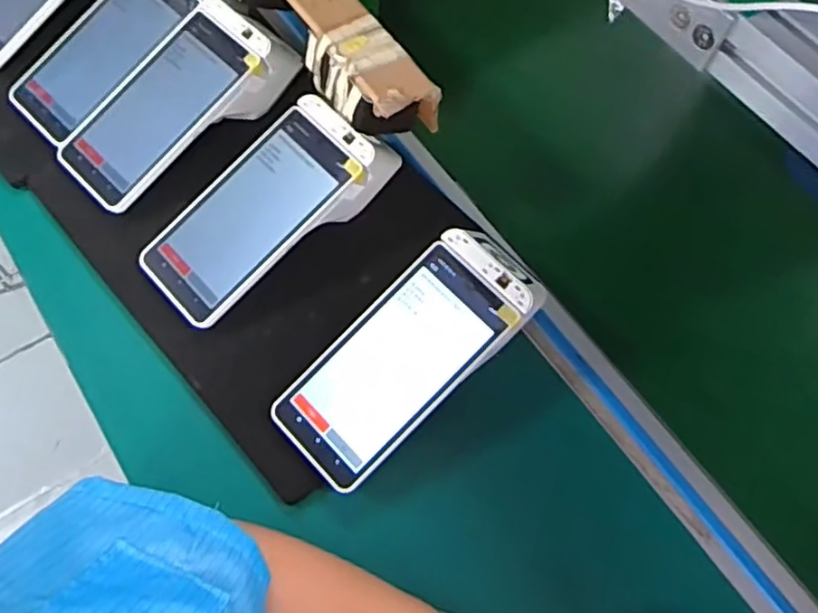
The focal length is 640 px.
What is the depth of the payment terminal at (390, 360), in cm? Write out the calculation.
Opposite edges: (304, 458), (508, 254)
True size ~ 20.5 cm
Size in the image = sqrt((508 - 304)**2 + (458 - 254)**2) = 288 px
Distance = focal length * true size / size in the image = 640 * 20.5 / 288 = 45.6 cm
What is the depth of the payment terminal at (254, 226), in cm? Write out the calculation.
Opposite edges: (178, 312), (363, 134)
True size ~ 20.2 cm
Size in the image = sqrt((363 - 178)**2 + (312 - 134)**2) = 257 px
Distance = focal length * true size / size in the image = 640 * 20.2 / 257 = 50.3 cm
